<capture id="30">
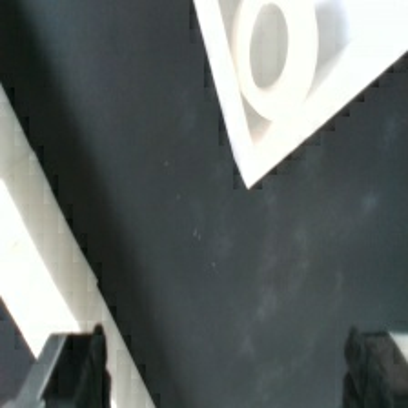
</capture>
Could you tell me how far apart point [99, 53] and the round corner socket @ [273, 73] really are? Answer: 8.7 centimeters
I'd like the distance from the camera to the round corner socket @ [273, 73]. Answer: 14.5 centimeters
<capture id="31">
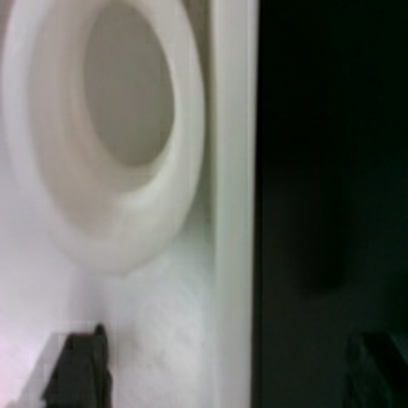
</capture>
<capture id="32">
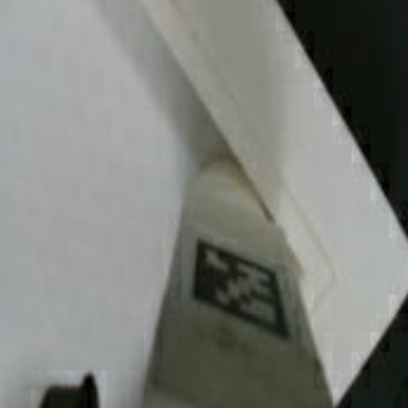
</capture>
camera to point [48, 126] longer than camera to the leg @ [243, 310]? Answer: yes
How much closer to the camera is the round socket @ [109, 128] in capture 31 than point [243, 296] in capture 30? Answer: 9.4 centimeters
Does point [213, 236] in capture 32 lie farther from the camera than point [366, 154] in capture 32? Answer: no
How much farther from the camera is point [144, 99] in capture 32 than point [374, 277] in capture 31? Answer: 4.6 centimeters
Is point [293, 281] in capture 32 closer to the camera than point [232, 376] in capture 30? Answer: yes
